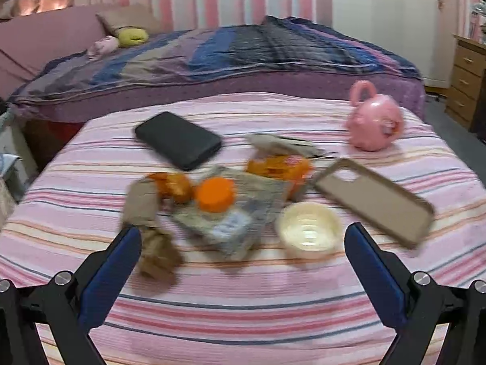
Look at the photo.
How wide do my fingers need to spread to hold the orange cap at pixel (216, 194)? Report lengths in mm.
40 mm

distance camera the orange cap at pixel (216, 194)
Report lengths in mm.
245 mm

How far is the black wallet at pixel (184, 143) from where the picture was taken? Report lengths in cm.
35.7 cm

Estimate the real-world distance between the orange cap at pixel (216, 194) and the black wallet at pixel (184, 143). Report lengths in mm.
138 mm

